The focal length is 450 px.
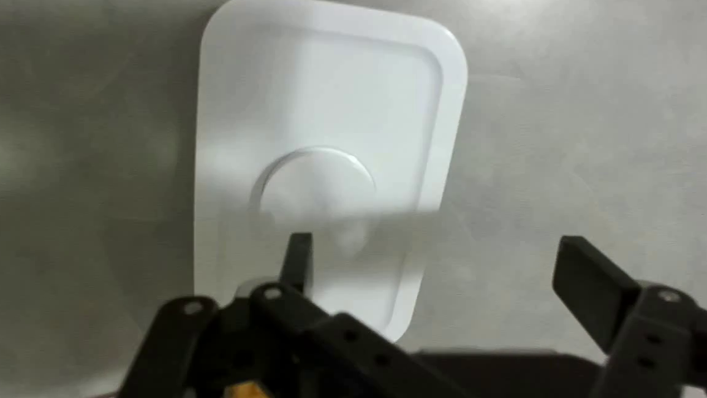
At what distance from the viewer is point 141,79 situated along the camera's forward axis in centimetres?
20.2

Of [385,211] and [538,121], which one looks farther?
[538,121]

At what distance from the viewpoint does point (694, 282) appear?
27.8 cm

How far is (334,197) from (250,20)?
0.255 ft

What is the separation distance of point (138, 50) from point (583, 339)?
0.299 metres

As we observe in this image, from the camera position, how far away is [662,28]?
215 mm

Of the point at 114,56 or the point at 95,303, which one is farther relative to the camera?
the point at 95,303

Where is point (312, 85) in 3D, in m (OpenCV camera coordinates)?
(-0.017, -0.046, 0.182)

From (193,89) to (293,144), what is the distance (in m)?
0.057

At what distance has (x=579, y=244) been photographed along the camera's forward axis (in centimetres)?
14.6

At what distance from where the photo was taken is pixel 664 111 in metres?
0.231

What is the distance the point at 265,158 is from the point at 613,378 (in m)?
0.148

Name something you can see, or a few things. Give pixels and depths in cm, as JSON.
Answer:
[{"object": "lid", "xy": [366, 93], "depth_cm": 18.4}]

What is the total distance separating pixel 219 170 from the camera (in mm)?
187

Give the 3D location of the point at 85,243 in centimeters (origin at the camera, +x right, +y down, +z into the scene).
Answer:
(-13.6, 2.3, 22.9)

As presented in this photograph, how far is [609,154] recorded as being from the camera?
23.8 centimetres

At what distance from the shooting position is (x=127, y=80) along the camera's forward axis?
0.202 m

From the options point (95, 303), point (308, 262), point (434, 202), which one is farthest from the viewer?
point (95, 303)
